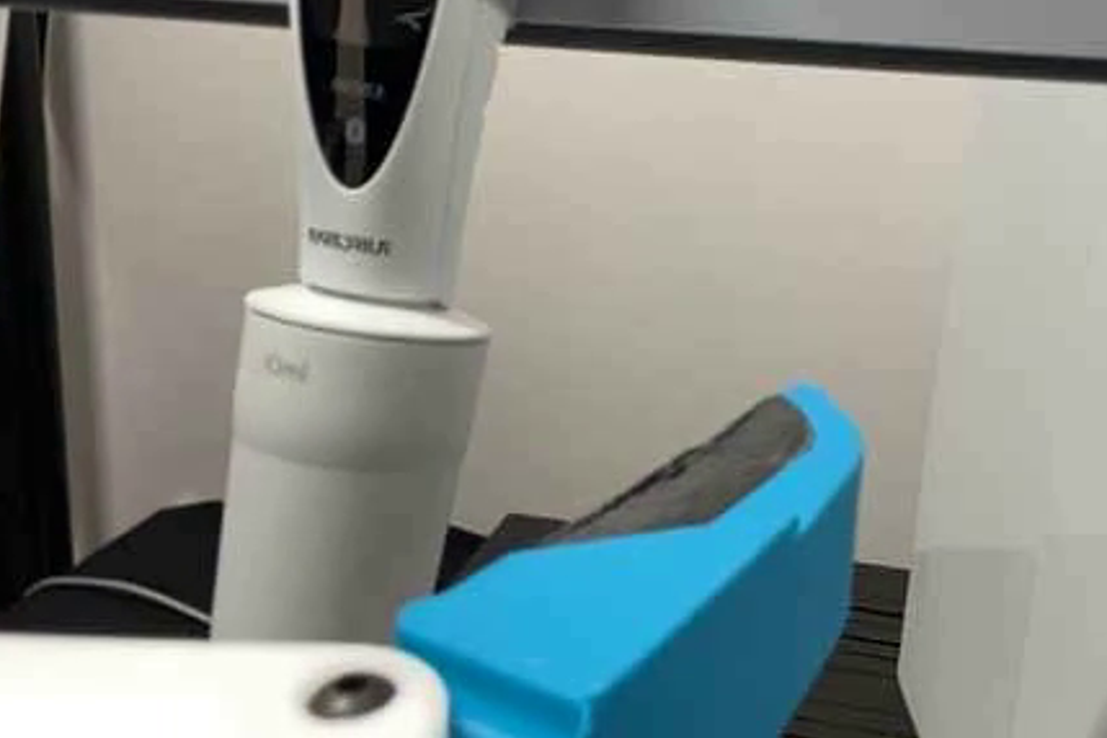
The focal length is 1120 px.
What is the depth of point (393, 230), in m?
0.174
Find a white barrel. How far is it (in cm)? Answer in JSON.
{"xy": [357, 396], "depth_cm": 16.4}
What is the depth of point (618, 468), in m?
1.005
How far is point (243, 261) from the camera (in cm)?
104.6
